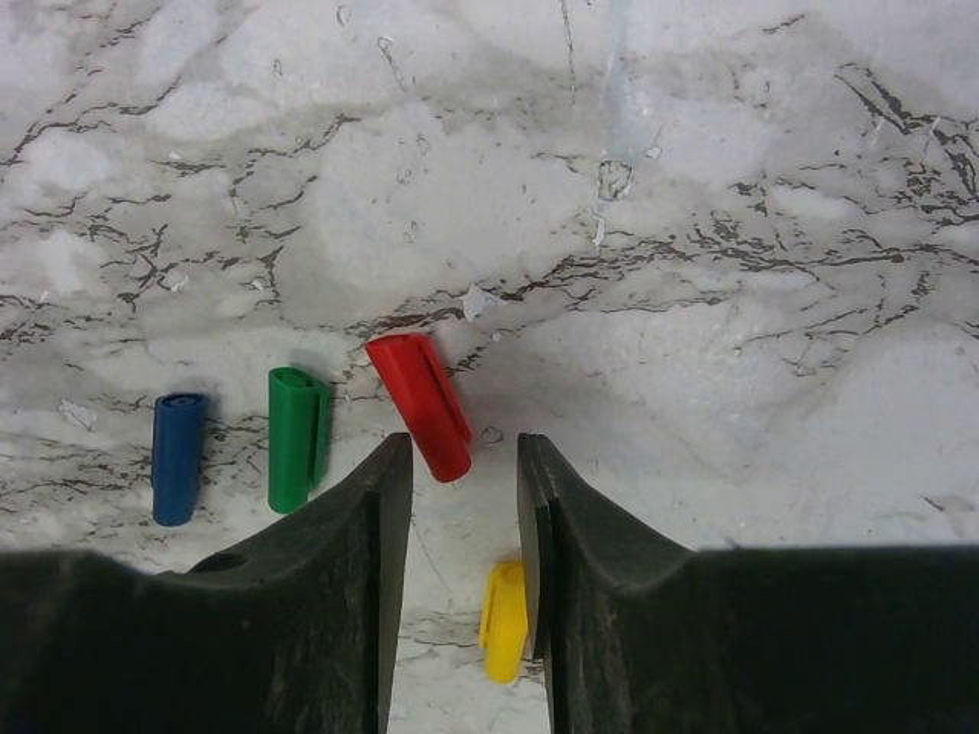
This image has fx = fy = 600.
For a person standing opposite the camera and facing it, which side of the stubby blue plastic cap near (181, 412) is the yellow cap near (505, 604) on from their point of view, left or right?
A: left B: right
A
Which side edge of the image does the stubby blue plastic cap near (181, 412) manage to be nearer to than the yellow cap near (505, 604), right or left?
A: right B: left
B
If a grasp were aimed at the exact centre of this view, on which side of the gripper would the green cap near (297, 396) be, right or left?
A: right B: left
B
